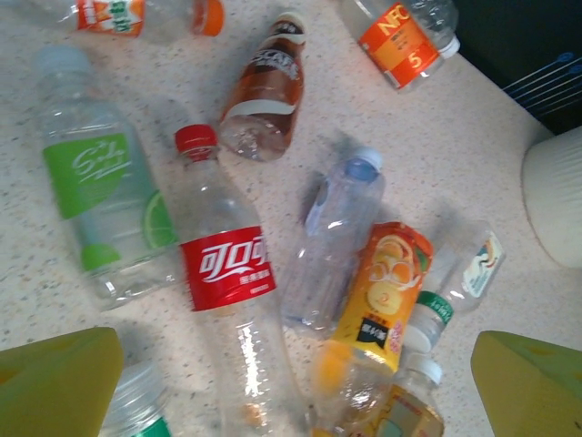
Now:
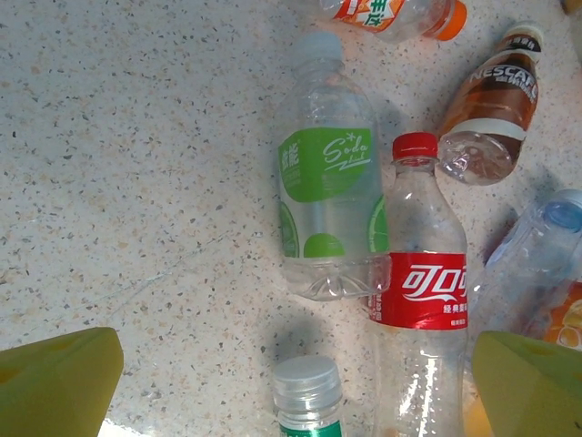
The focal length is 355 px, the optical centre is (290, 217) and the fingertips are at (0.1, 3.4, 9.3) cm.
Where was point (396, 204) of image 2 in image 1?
[184, 196]
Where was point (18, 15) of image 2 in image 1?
out of view
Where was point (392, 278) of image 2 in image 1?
[188, 266]
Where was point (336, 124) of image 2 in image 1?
[84, 135]
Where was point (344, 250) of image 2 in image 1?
[120, 254]
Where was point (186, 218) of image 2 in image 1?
out of view
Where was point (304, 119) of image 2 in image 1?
[45, 137]
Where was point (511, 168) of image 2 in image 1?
[287, 140]
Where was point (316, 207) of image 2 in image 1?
[82, 220]
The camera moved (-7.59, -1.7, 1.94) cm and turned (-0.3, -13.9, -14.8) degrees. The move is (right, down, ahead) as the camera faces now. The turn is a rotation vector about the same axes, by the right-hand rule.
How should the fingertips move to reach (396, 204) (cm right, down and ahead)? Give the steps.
Match in image 1: (184, 196)
Lens distortion: small
Without the rotation = (184, 196) rotated by (0.3, 13.9, 14.8) degrees = (281, 180)
Disparity in x = 281 - 396 = -115 px
Pixels from centre = 281 - 290 = -9 px
Depth = (focal length · move right - pixels from centre · move ahead) / disparity = (355 · (-7.59) - (-9) · 1.94) / (-115) = (-2694.45 - (-17.46)) / (-115) = -2676.99 / (-115) = 23.3 cm
Right of the camera = (x - centre x) · depth / focal length = (396 - 290) · 23.3 / 355 = 7.0 cm
Down from the camera = (y - centre y) · depth / focal length = (204 - 217) · 23.3 / 355 = -0.9 cm
Offset = (right, down, depth) - fingertips = (7.0, -0.9, 23.3) - (0.1, 3.4, 9.3) = (6.9, -4.3, 14.0) cm
Between the fingers? no
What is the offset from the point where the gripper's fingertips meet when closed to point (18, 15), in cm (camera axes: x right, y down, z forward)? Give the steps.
Match in image 1: out of view, so can't triangulate
Depth ≈ 20.1 cm
Right of the camera ≈ -15.6 cm
Down from the camera ≈ -11.5 cm
Offset = (right, down, depth) - fingertips = (-15.6, -11.5, 20.1) - (0.1, 3.4, 9.3) = (-15.7, -14.9, 10.8) cm
Between the fingers? no
